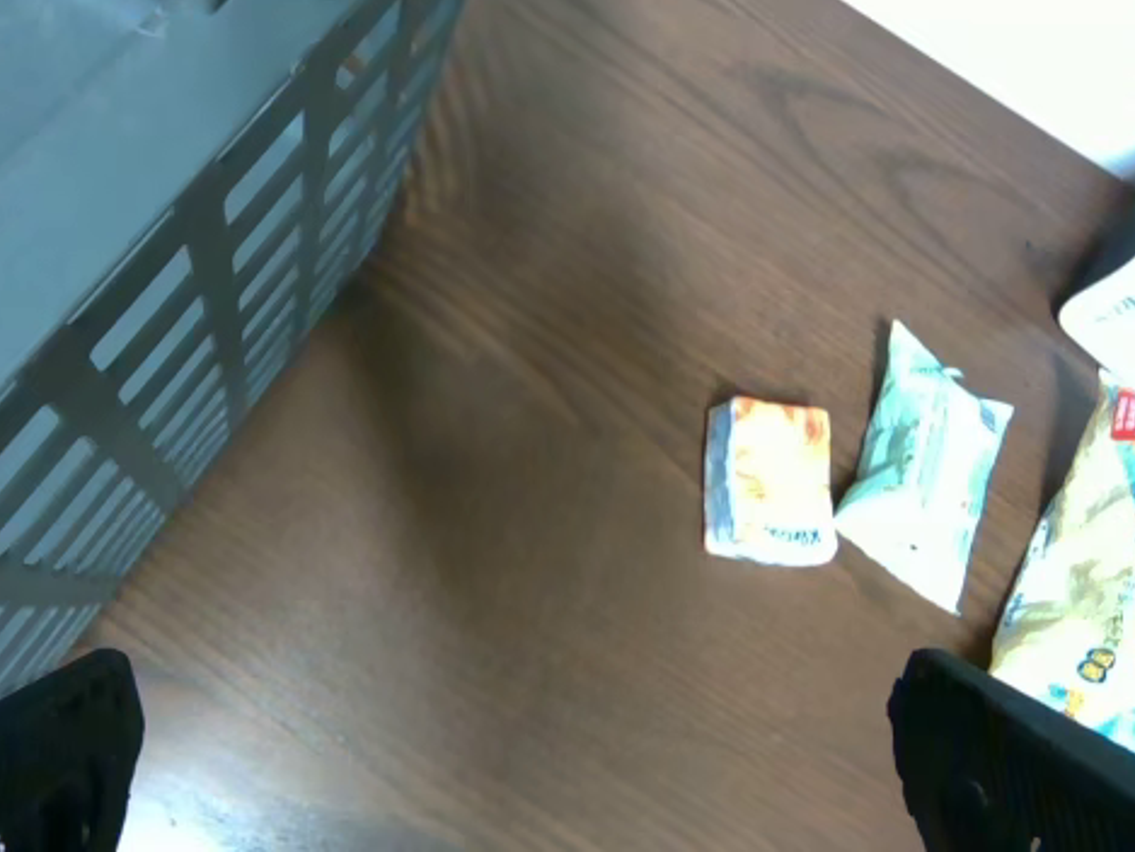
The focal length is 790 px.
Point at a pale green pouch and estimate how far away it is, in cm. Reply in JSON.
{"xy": [908, 511], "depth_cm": 36.3}
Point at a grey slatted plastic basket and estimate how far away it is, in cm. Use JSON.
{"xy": [194, 182], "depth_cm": 8.8}
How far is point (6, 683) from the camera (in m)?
0.22
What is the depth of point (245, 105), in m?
0.09
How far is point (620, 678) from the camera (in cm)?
34.9
